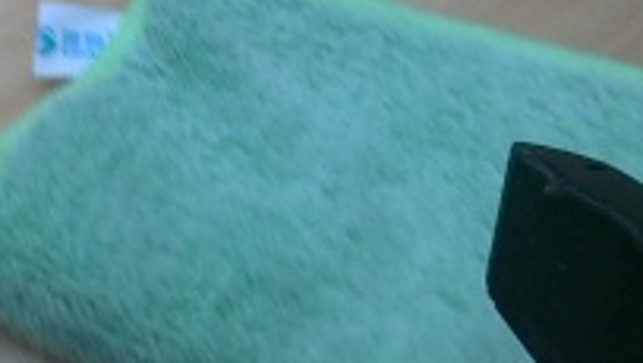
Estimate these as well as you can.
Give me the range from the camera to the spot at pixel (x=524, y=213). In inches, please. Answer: roughly 3.6 inches
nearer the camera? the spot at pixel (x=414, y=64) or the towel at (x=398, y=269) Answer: the towel at (x=398, y=269)
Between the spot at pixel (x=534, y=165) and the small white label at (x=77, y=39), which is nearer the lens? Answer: the spot at pixel (x=534, y=165)
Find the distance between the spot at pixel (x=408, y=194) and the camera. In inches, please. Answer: roughly 6.7 inches
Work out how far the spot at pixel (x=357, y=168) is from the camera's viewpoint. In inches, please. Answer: roughly 6.7 inches
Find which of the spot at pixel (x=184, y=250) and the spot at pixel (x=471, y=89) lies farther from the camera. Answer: the spot at pixel (x=471, y=89)
